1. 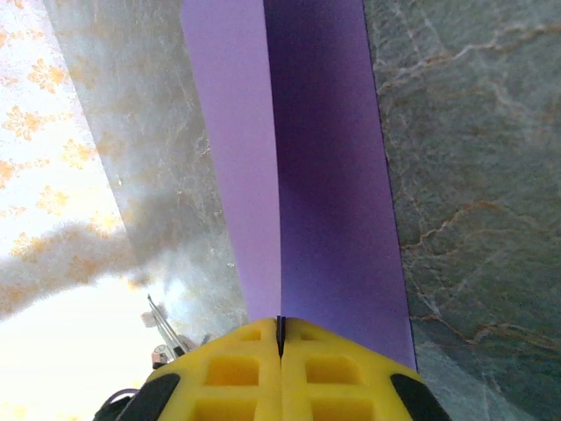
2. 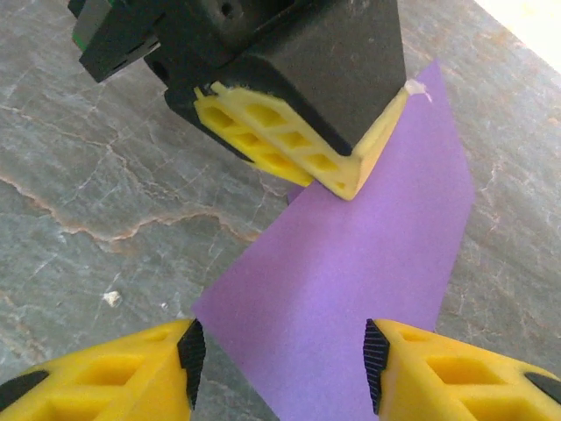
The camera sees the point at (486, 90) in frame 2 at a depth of 13.5 inches.
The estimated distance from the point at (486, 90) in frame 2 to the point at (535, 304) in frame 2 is 9.0 inches.
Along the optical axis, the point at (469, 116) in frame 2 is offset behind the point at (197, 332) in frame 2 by 8.2 inches.
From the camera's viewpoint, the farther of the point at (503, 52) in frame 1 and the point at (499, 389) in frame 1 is the point at (499, 389) in frame 1.
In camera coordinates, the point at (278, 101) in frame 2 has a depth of 3.2 inches.
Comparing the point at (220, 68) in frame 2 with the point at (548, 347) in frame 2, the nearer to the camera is the point at (220, 68) in frame 2.
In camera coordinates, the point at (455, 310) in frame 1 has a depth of 3.0 inches.
